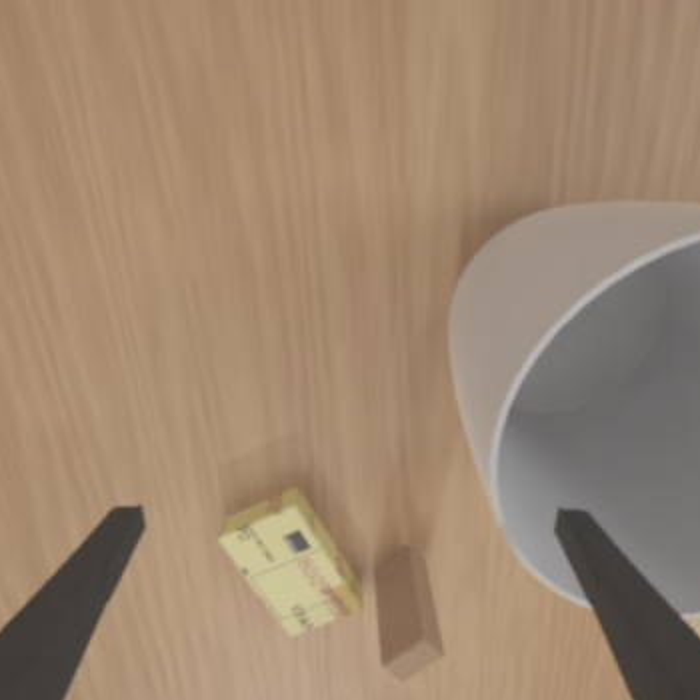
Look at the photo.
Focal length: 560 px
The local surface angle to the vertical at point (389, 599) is 0°.
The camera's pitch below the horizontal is 70°.
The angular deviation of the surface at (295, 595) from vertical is 90°.
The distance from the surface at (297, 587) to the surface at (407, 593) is 1.9 inches.
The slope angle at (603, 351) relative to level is 0°.
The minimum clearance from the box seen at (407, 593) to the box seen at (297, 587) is 0.4 inches.
